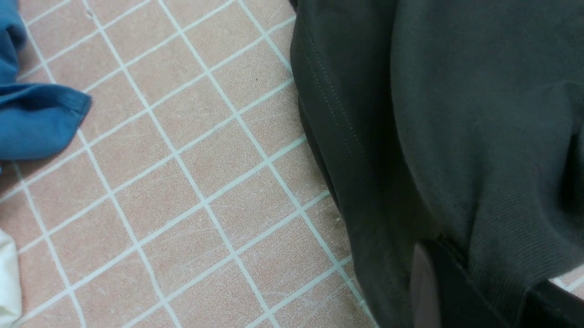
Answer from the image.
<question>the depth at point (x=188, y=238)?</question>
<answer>258 mm</answer>
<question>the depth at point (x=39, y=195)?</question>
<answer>277 mm</answer>
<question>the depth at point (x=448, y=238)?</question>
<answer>121 mm</answer>
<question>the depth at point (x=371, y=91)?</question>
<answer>236 mm</answer>
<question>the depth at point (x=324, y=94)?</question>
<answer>242 mm</answer>
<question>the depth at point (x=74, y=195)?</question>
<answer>274 mm</answer>
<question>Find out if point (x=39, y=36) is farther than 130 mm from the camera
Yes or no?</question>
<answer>Yes</answer>
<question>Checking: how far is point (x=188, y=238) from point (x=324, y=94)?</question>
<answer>122 mm</answer>
